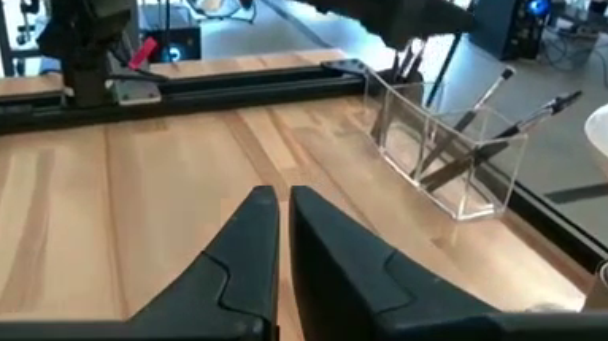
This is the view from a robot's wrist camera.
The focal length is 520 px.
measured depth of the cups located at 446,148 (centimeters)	49.2
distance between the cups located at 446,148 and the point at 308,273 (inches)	16.7
